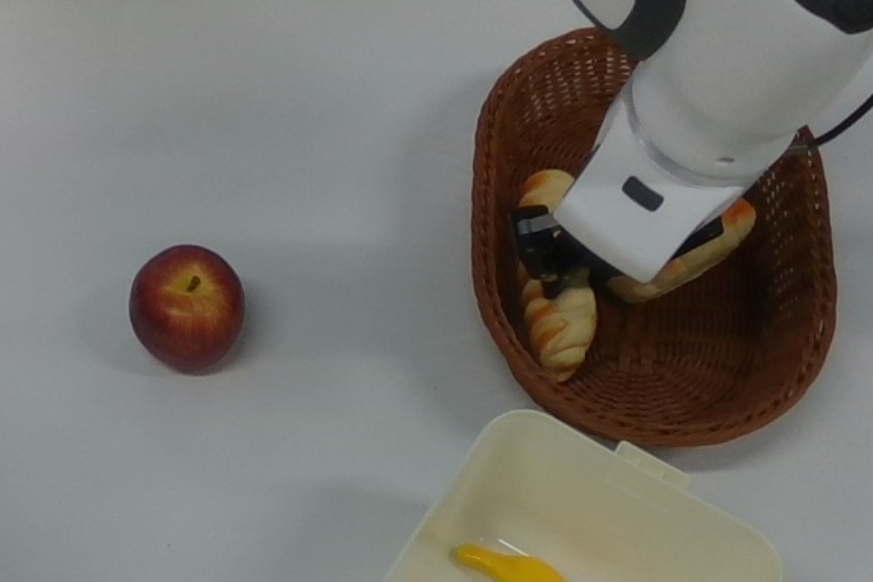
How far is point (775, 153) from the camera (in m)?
0.69
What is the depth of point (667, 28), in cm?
64.0
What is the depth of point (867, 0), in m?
0.58
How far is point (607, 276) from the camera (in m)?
0.90
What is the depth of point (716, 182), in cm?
69.3
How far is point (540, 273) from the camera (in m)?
0.87
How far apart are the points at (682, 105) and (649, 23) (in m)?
0.04
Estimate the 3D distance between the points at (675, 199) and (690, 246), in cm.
16.5
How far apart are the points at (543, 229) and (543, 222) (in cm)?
0.5
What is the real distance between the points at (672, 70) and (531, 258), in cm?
20.5
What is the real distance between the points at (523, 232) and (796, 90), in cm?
22.6
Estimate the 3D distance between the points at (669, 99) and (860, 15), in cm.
10.4
